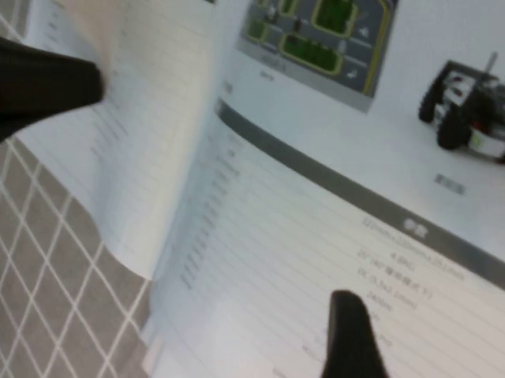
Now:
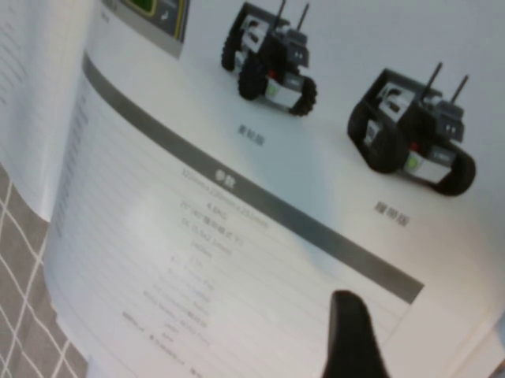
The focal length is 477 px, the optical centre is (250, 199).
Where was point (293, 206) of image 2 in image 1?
[499, 256]
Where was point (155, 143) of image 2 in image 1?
[328, 194]
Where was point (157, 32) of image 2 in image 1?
[340, 89]
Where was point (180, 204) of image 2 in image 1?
[355, 254]
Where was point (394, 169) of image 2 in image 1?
out of view
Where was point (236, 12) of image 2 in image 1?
[438, 69]
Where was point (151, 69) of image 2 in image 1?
[328, 124]
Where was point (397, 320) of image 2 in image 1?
out of view
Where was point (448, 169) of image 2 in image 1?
out of view
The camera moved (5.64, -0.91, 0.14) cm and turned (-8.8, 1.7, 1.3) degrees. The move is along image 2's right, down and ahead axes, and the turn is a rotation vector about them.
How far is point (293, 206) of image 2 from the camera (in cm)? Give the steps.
In image 1: (499, 256)
Lens distortion: small
With the camera's turn undone = (499, 256) rotated by (8.8, -1.7, -1.3) degrees = (480, 177)
Shift in x = 480 - 293 = 187 px
Pixels from centre = 480 - 250 = 230 px
Depth = (focal length * move right - pixels from centre * move ahead) / shift = (477 * 5.64 - 230 * 0.14) / 187 = (2690.28 - 32.2) / 187 = 2658.08 / 187 = 14.2 cm
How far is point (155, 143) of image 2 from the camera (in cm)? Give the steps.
In image 1: (328, 194)
Lens distortion: small
With the camera's turn undone = (328, 194) rotated by (8.8, -1.7, -1.3) degrees = (314, 119)
Shift in x = 314 - 155 = 159 px
Pixels from centre = 314 - 250 = 64 px
Depth = (focal length * move right - pixels from centre * move ahead) / shift = (477 * 5.64 - 64 * 0.14) / 159 = (2690.28 - 8.96) / 159 = 2681.32 / 159 = 16.9 cm
